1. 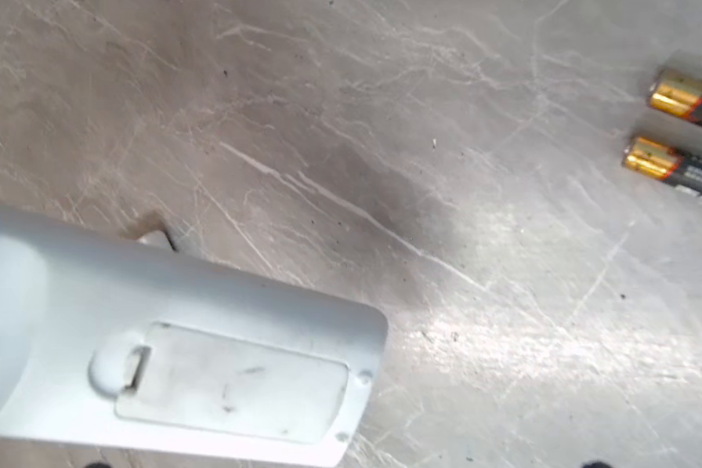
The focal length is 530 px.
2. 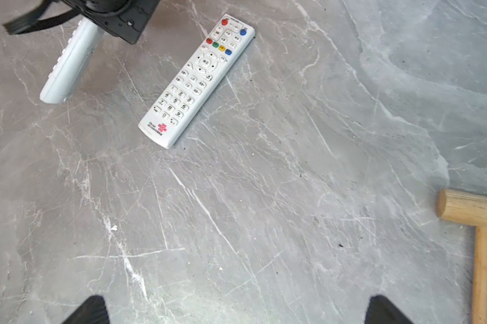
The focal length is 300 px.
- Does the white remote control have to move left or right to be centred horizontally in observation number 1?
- right
